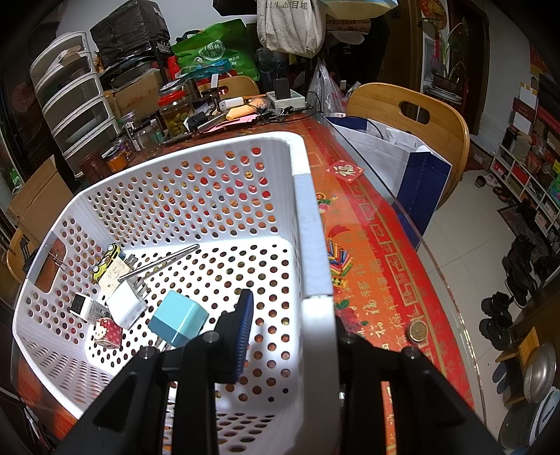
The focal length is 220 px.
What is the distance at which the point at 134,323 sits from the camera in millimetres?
192

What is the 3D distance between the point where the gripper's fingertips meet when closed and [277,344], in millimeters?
64

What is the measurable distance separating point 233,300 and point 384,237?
0.19m

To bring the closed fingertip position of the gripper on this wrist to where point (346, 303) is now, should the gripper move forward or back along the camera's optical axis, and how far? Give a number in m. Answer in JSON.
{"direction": "forward", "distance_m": 0.066}

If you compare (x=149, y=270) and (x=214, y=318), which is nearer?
(x=214, y=318)

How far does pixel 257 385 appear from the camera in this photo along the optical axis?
0.14 m

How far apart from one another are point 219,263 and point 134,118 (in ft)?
2.10

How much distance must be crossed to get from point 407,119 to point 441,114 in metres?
0.12

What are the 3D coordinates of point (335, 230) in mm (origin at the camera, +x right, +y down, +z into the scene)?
(71, -11, 254)

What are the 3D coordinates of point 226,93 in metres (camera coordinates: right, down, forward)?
(-0.242, -0.703, 0.837)

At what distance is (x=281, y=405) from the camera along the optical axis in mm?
133

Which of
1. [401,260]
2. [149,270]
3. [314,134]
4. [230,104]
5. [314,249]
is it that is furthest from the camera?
[230,104]

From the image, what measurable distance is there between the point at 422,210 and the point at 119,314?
2.042 feet

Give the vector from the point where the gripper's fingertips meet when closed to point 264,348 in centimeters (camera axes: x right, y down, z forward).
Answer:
(-1.2, 5.5, 3.6)

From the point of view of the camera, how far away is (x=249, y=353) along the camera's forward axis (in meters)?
0.16

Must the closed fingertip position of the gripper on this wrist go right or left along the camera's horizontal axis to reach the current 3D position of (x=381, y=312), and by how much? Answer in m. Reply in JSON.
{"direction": "right", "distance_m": 0.100}

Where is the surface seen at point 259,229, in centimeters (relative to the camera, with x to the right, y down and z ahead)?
(-1.9, -1.2, 23.7)

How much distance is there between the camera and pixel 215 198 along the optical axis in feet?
0.70

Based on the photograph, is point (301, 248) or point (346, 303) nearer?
point (301, 248)

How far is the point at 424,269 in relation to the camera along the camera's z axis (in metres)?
0.20

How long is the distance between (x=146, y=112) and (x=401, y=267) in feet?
3.85

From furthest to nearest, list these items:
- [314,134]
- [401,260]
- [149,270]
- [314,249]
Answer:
[314,134] > [149,270] > [401,260] > [314,249]

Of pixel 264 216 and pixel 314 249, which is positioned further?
pixel 264 216

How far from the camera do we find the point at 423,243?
0.22 metres

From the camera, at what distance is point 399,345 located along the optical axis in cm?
15.7

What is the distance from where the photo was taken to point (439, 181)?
369 mm

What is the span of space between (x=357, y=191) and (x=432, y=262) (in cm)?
14.7
